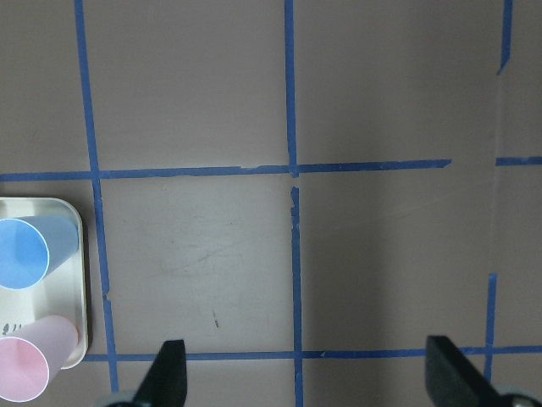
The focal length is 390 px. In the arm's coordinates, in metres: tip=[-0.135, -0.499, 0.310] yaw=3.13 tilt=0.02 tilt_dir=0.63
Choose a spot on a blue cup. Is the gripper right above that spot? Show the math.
Blue cup: at (47, 237)
Going straight down, the gripper lands at: (290, 219)
Error right in the image ≈ -0.255 m
Error up in the image ≈ -0.003 m
Image right, in the arm's axes = (cos(yaw), sin(yaw)) = (cos(3.13), sin(3.13)) = (-1.000, 0.012)
Image up, in the arm's axes = (-sin(yaw), cos(yaw)) = (-0.012, -1.000)
Move = error right · image right + error up · image up = -0.255 · (-1.000, 0.012) + (-0.003) · (-0.012, -1.000) = (0.255, 0.000) m
New position = tip + move = (-0.135, -0.499) + (0.255, 0.000) = (0.120, -0.499) m
Length of the move = √(0.255² + 0.000²) = 0.255 m
Lined up (within 0.02 m)? 0.255 ≥ 0.02, so no
